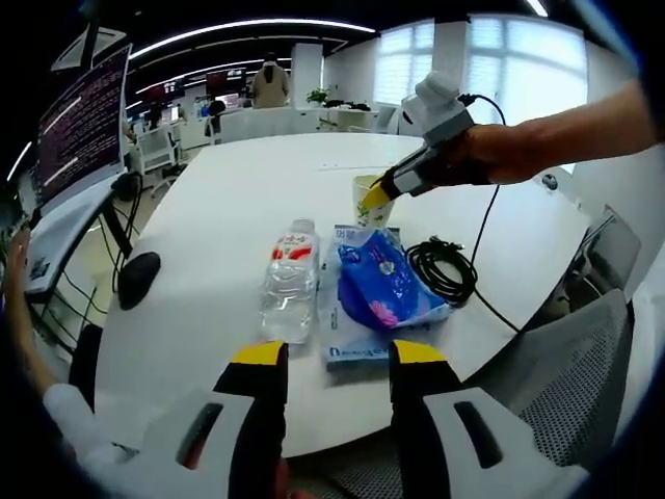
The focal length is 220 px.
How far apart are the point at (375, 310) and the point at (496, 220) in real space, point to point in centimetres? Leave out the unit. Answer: 43.9
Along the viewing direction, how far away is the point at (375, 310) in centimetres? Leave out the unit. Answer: 19.6
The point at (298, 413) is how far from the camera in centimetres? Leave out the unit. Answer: 14.5
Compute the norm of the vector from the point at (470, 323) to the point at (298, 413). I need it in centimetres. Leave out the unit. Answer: 21.3
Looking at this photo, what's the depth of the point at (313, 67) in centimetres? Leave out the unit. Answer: 456.7
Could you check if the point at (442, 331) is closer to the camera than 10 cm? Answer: no
